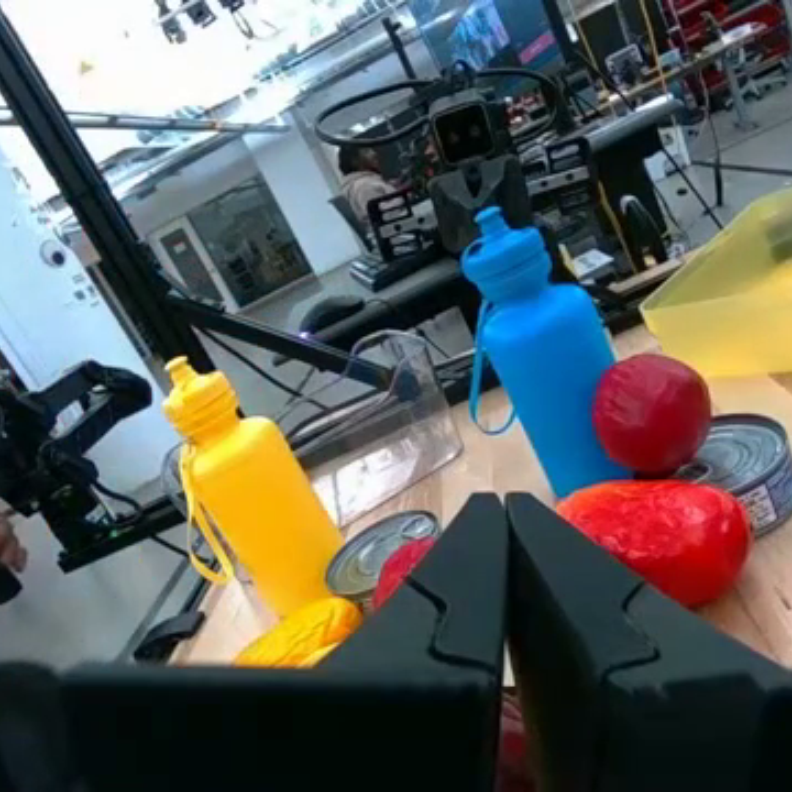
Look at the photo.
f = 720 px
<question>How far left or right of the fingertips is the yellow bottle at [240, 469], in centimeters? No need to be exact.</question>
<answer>Left 14 centimeters.</answer>
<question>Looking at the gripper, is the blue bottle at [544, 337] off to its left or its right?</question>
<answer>Right.</answer>
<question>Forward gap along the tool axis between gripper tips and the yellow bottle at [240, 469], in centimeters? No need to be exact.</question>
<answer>33 centimeters.</answer>
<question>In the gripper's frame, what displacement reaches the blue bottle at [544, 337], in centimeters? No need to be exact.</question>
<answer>Right 5 centimeters, down 6 centimeters, forward 32 centimeters.</answer>
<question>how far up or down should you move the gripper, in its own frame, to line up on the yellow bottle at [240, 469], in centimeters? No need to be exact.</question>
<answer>Down 15 centimeters.</answer>
